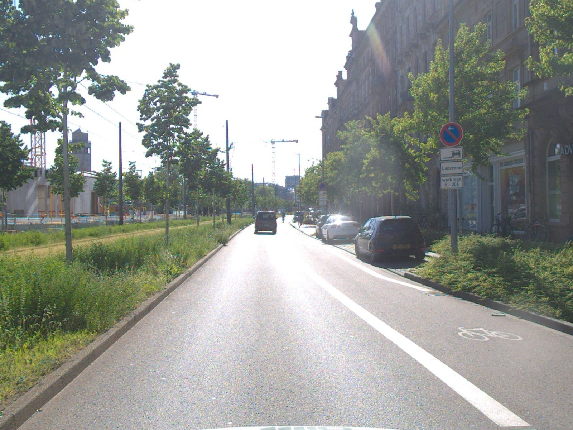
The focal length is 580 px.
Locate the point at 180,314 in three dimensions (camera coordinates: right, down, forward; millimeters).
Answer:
(-1619, 1449, 8797)

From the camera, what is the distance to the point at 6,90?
9.72m

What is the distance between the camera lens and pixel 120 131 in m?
53.9

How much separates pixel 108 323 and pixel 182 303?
2651mm

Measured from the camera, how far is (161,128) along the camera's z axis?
18.4 meters

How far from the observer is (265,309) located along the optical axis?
9.60 metres

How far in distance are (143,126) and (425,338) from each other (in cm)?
1412

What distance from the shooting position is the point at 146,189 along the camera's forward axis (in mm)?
68142

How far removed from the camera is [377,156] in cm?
2929

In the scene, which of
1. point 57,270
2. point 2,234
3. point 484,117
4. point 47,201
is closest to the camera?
point 57,270

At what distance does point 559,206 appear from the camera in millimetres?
23088

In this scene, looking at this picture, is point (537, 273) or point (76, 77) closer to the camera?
point (76, 77)

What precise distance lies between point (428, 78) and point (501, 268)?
1111cm

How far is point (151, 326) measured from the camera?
783 centimetres

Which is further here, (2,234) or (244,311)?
(2,234)

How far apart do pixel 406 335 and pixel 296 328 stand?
1.47m

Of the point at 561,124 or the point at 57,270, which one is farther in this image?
the point at 561,124

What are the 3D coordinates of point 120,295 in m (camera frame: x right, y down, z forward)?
(-2.30, 1.07, 7.99)

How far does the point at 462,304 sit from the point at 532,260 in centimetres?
163

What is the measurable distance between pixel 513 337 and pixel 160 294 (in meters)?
5.80

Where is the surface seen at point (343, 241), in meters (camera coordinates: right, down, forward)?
(3.00, 1.33, 30.64)

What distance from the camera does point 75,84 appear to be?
8958 millimetres

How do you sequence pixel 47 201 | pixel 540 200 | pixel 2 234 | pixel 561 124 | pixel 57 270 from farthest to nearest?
1. pixel 47 201
2. pixel 2 234
3. pixel 540 200
4. pixel 561 124
5. pixel 57 270
